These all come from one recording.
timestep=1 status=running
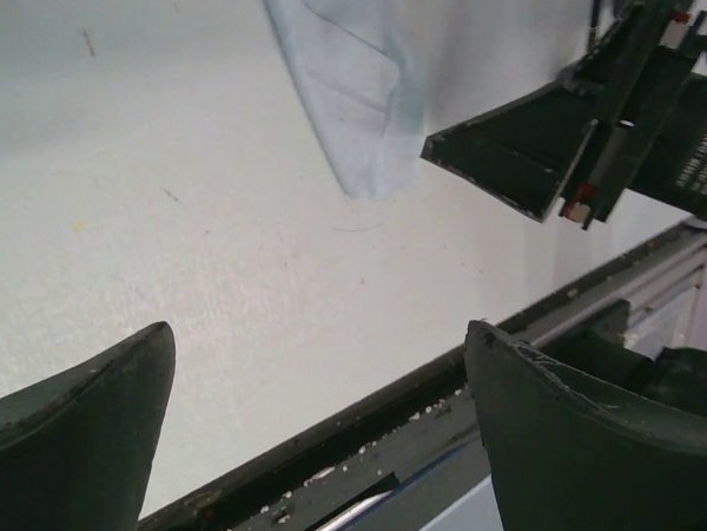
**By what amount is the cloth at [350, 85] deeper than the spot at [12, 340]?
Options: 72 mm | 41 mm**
72 mm

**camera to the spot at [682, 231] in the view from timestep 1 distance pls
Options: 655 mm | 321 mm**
655 mm

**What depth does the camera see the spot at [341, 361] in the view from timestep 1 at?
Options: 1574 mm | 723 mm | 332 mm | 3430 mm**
332 mm

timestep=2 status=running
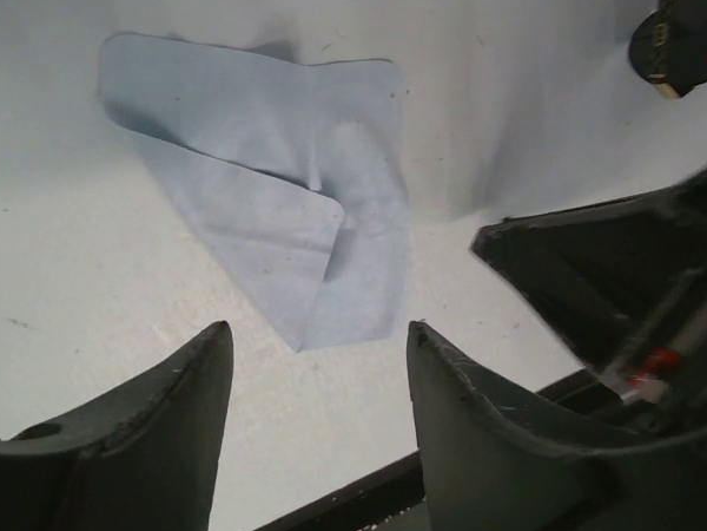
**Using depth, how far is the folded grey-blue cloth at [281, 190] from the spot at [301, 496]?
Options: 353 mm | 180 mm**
180 mm

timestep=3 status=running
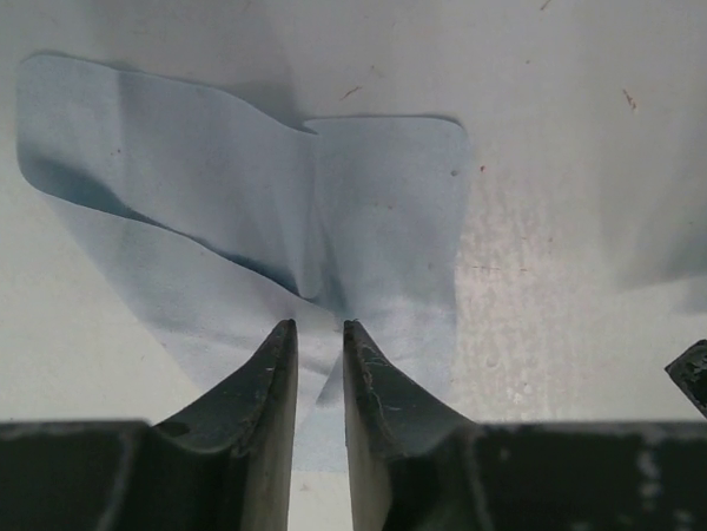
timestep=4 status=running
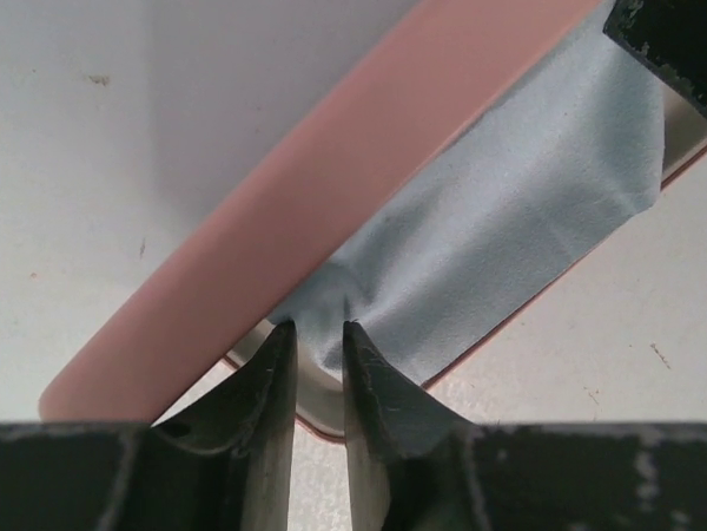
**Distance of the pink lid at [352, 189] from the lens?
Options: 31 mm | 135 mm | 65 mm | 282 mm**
65 mm

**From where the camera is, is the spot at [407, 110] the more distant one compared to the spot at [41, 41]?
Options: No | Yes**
No

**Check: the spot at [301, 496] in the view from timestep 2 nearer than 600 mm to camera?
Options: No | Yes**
Yes

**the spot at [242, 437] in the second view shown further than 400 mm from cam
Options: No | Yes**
No

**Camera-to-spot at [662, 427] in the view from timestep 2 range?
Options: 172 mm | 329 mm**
172 mm

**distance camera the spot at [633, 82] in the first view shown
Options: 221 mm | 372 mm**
221 mm

